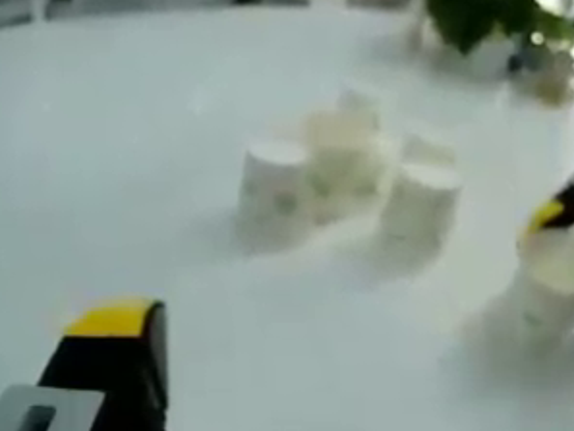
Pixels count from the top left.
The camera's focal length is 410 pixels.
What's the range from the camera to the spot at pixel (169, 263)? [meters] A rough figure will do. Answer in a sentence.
From the viewpoint of this photo, the spot at pixel (169, 263) is 0.34 m away.
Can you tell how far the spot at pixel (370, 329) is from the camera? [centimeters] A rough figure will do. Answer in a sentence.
In this image, the depth of the spot at pixel (370, 329) is roughly 30 cm.
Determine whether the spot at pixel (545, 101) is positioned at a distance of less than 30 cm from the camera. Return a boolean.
False
